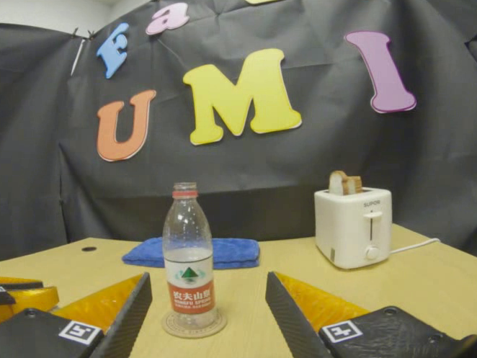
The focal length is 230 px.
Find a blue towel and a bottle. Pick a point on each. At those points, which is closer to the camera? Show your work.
Blue towel: pixel (235, 251), depth ≈ 51.6 cm
Bottle: pixel (187, 258), depth ≈ 24.5 cm
Depths: 24.5 < 51.6
Closer to the camera: bottle
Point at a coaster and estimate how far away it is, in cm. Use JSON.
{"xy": [181, 332], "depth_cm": 23.9}
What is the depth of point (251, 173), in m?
0.642
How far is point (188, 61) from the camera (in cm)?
76.3
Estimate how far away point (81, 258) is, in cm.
58.5
